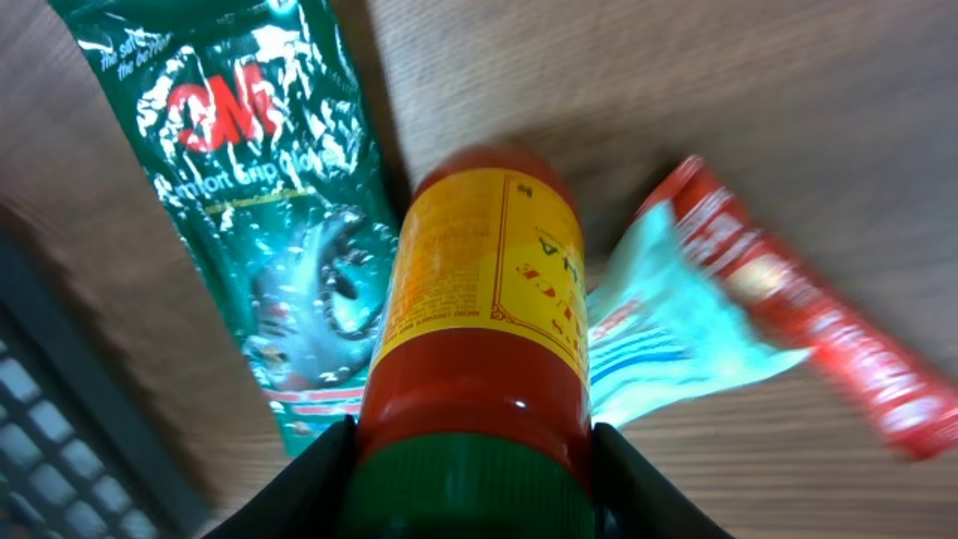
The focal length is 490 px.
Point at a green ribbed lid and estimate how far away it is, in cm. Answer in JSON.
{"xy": [460, 485], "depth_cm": 7.0}
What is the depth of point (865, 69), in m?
0.152
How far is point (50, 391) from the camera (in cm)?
33.7
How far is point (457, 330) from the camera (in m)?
0.093
